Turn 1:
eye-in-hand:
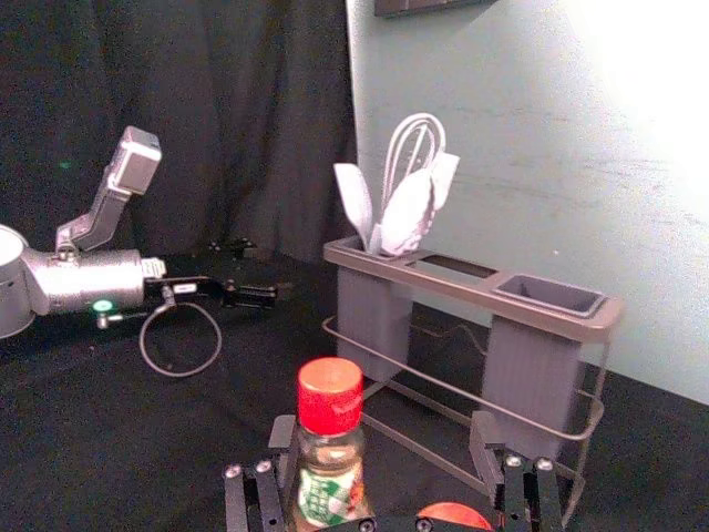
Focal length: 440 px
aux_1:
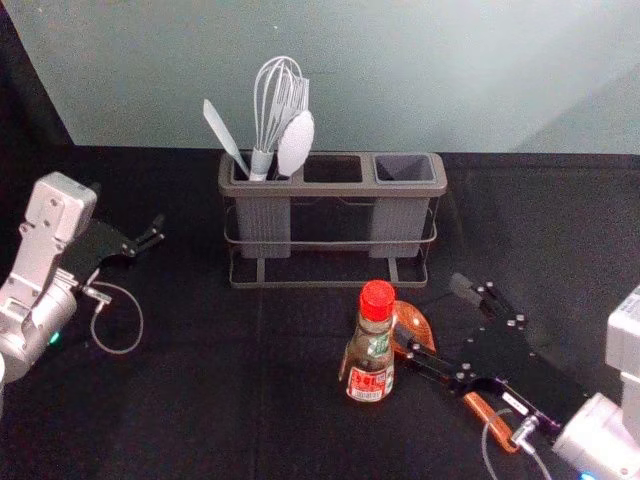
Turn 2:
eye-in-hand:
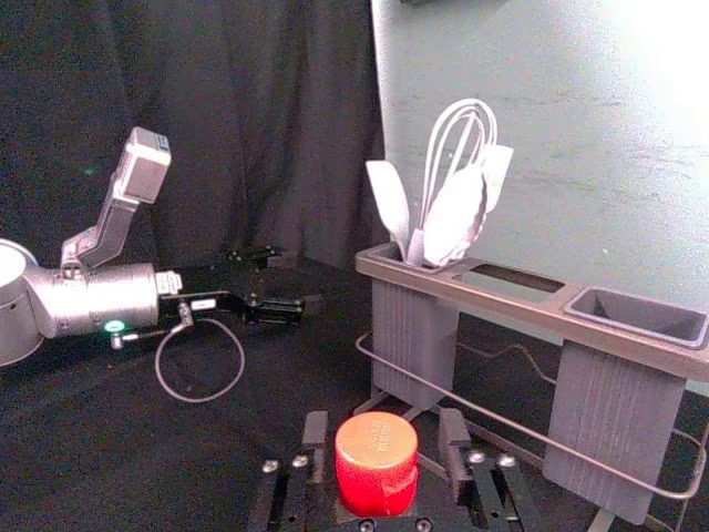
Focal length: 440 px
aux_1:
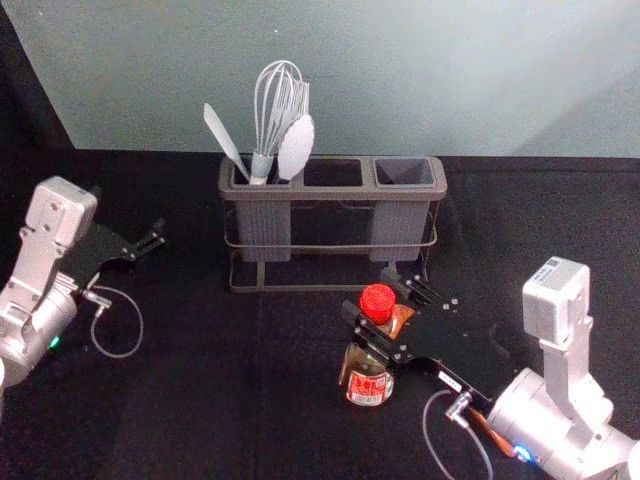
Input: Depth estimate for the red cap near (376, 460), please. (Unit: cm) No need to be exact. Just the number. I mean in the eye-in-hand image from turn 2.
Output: 14
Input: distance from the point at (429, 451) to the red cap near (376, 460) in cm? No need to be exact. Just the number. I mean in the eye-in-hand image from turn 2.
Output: 25
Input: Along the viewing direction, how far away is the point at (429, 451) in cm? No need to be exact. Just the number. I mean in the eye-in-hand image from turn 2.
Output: 37
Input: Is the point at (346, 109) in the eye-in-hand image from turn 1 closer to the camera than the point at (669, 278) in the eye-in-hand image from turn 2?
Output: No.
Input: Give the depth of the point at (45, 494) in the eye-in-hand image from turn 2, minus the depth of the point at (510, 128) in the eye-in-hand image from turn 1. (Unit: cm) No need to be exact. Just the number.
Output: -47
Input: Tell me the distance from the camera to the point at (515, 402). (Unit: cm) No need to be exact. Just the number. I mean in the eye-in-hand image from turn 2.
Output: 42
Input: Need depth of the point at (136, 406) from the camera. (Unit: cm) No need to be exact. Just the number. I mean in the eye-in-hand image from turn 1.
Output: 43
